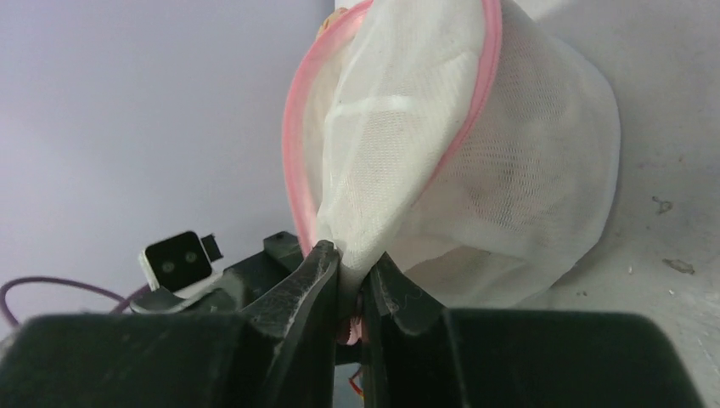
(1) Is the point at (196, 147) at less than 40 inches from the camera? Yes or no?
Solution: yes
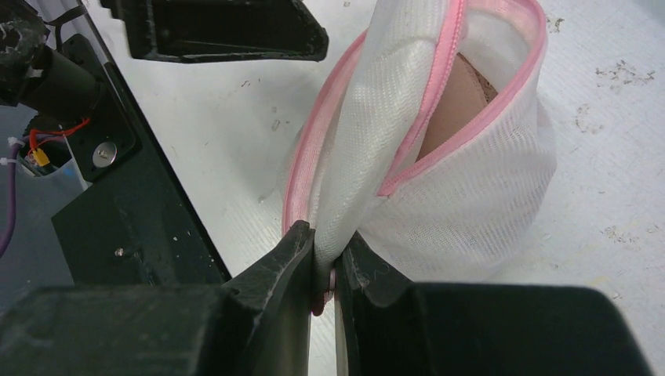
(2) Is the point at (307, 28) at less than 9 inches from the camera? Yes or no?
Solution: yes
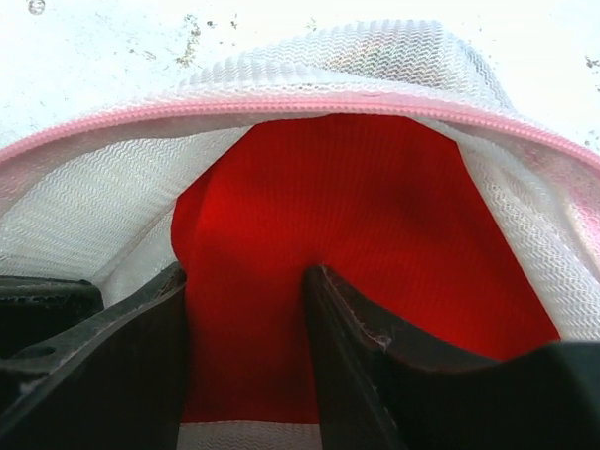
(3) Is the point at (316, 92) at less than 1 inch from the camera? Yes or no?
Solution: no
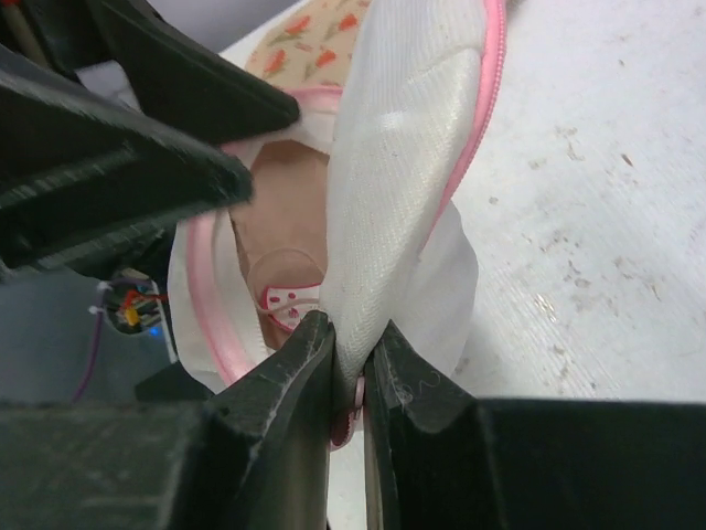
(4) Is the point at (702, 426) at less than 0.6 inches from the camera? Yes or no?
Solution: no
